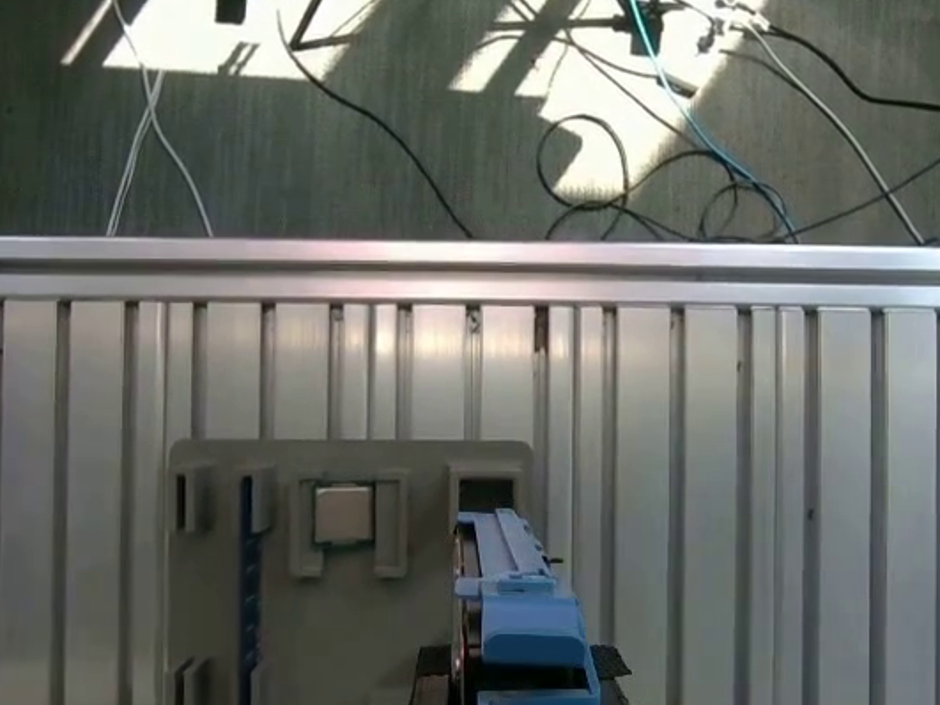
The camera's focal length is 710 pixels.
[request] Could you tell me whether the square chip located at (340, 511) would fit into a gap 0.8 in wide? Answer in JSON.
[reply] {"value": false}
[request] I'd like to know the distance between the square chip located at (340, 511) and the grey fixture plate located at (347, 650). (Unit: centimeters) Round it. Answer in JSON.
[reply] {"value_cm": 8}
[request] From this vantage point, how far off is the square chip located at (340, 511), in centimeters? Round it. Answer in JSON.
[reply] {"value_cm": 39}
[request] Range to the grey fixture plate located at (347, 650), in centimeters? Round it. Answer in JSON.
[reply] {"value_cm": 40}
